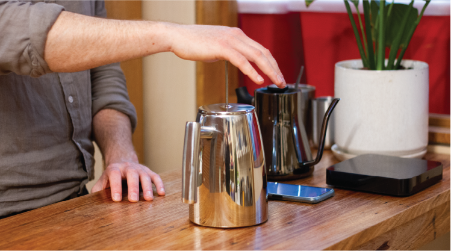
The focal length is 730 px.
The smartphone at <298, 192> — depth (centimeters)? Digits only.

119.6

